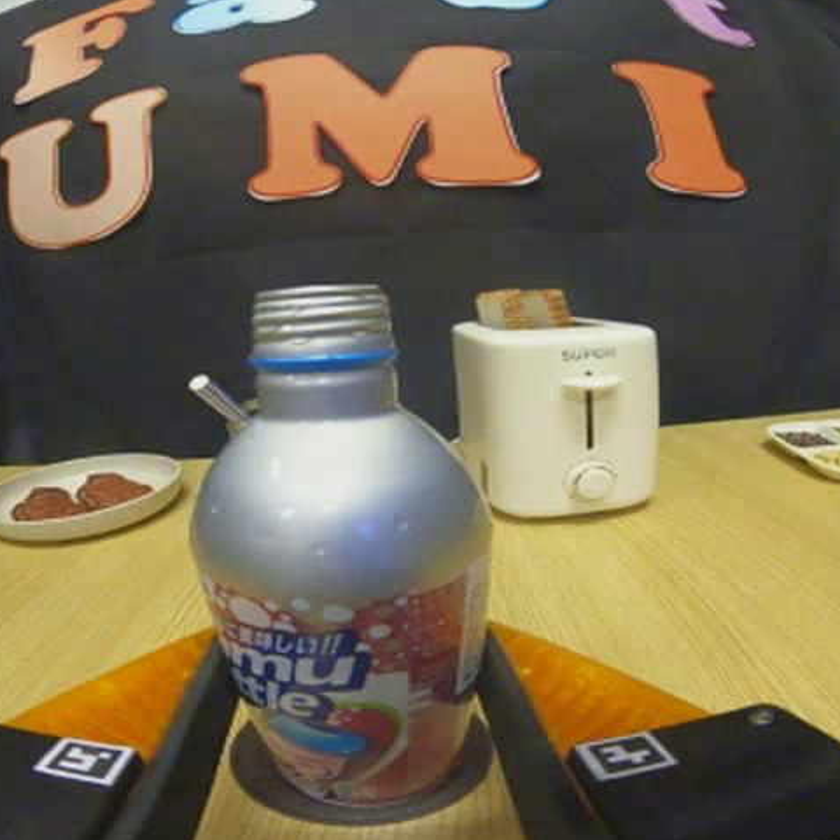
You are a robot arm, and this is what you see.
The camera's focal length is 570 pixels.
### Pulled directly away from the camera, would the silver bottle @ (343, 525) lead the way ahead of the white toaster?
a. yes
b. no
b. no

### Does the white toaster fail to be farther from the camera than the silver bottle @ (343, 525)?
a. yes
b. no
b. no

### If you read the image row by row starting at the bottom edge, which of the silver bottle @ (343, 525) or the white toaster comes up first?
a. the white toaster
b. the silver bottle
b. the silver bottle

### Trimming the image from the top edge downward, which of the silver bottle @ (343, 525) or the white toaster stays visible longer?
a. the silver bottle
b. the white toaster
a. the silver bottle

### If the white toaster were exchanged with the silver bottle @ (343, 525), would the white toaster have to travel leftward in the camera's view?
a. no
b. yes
b. yes

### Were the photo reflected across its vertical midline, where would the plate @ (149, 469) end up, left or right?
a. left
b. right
b. right

